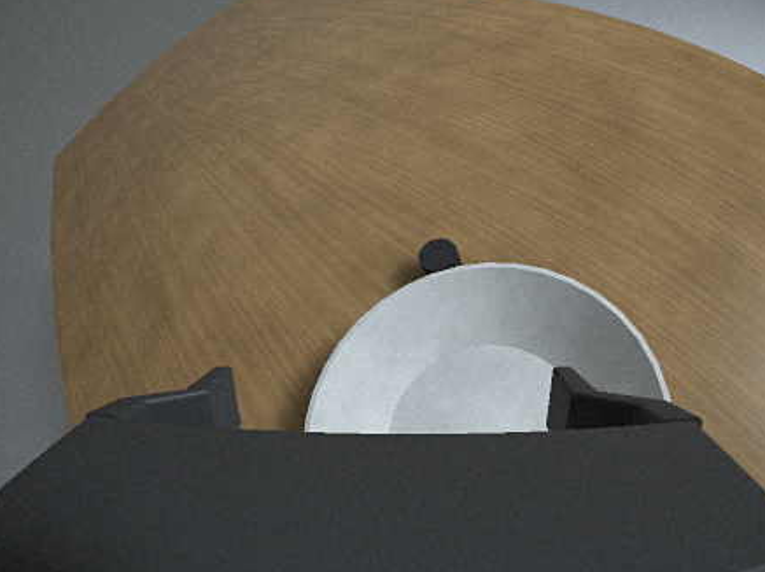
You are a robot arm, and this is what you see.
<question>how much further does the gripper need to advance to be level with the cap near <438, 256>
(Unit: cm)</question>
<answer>12.4 centimetres</answer>
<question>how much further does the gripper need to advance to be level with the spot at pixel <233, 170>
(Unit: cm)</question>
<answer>29.3 centimetres</answer>
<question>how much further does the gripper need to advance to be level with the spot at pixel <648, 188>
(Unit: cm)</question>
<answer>13.6 centimetres</answer>
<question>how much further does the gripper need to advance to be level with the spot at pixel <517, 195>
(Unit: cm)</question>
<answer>15.9 centimetres</answer>
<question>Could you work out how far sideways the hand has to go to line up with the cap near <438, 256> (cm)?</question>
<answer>right 2.1 centimetres</answer>
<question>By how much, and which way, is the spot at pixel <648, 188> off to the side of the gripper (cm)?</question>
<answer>right 16.2 centimetres</answer>
